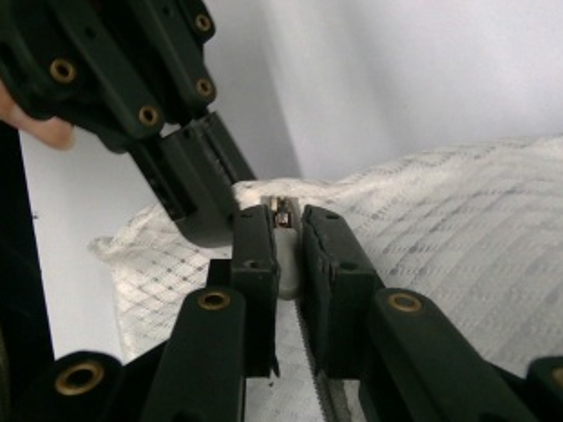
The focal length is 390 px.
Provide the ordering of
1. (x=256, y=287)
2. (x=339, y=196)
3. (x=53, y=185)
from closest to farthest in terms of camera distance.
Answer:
1. (x=256, y=287)
2. (x=339, y=196)
3. (x=53, y=185)

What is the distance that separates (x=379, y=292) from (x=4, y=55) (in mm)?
99

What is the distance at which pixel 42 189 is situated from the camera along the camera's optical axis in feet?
0.562

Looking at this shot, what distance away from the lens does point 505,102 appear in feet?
0.529

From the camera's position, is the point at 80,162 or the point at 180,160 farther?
the point at 80,162

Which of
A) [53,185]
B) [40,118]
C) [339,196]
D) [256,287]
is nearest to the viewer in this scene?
[256,287]

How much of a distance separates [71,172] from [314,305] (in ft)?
0.459

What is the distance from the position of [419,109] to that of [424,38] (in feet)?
0.106

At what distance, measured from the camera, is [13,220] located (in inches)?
11.41

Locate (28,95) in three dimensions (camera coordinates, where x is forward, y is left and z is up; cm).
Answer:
(8.9, 6.1, 2.8)

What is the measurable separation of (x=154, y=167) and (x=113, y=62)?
2.8 centimetres

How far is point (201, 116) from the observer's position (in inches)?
4.60

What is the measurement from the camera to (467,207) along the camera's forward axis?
153 mm

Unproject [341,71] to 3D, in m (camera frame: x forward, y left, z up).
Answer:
(0.170, -0.025, 0.060)

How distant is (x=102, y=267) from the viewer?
161mm

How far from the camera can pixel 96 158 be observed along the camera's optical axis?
172 mm

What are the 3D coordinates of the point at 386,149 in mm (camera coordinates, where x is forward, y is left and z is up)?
(161, -41, 25)

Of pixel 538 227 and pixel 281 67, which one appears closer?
pixel 538 227

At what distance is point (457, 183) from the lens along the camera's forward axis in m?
0.155

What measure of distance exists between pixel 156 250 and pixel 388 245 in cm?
8.8

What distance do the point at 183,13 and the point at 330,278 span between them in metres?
0.091

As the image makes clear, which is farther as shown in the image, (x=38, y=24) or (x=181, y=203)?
(x=181, y=203)

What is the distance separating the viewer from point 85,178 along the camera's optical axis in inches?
6.70
